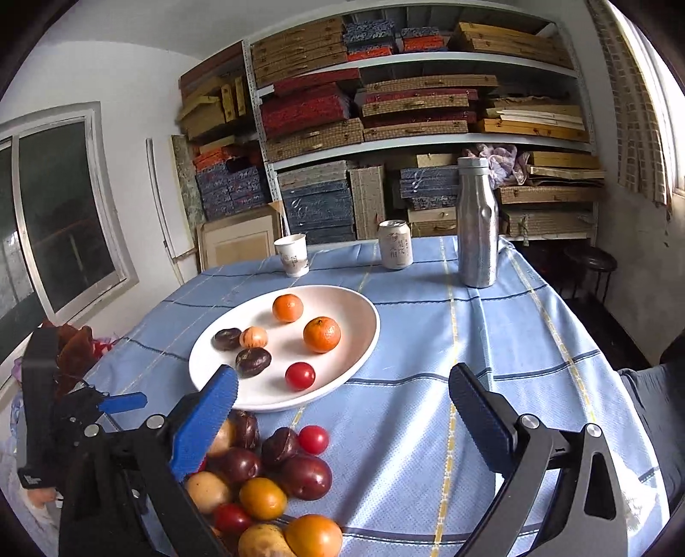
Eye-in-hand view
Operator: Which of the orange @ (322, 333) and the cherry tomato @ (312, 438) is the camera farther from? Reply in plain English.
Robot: Out of the orange @ (322, 333) and the cherry tomato @ (312, 438), the one further from the camera is the orange.
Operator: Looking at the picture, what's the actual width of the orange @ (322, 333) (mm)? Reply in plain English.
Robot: Measured across, the orange @ (322, 333) comes to 45 mm.
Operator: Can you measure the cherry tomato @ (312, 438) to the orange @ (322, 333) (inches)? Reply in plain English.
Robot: Taking depth into account, the cherry tomato @ (312, 438) and the orange @ (322, 333) are 5.2 in apart.
